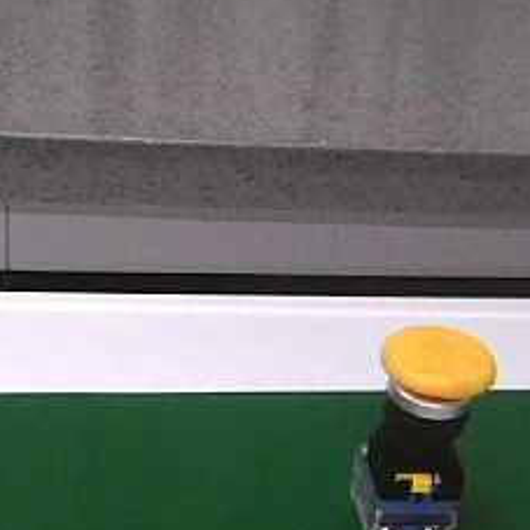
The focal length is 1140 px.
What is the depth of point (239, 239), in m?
0.657
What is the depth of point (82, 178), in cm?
61.4
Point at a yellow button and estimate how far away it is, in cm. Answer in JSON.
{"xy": [437, 363], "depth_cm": 37.1}
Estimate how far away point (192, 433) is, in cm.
45.4
